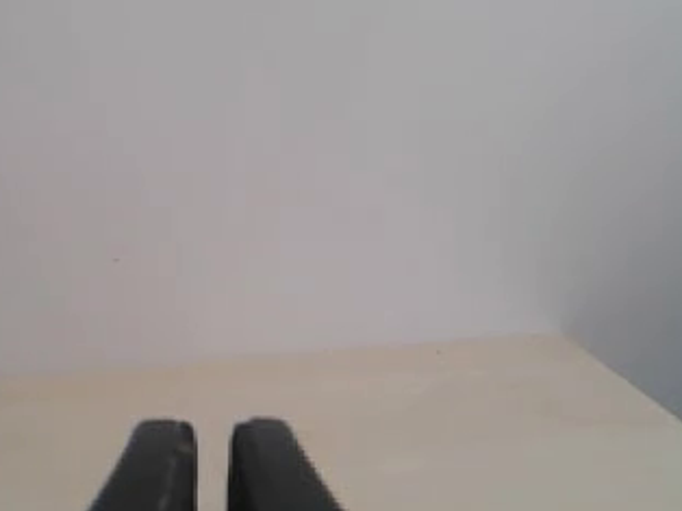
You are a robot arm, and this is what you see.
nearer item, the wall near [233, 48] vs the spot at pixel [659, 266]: wall near [233, 48]
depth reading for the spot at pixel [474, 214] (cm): 77.1
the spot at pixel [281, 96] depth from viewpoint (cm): 69.5
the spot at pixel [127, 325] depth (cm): 72.1
